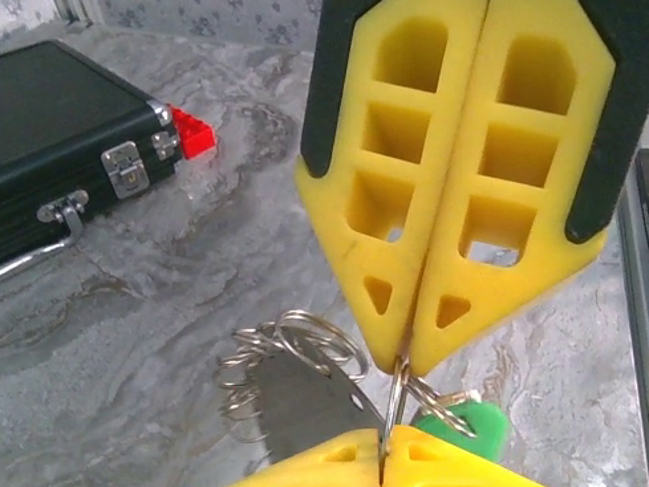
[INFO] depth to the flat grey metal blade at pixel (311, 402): 0.287 m
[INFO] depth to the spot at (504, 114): 0.076 m
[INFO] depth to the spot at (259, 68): 0.605 m
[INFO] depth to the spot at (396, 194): 0.088 m
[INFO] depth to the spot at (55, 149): 0.377 m
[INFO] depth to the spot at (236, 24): 0.747 m
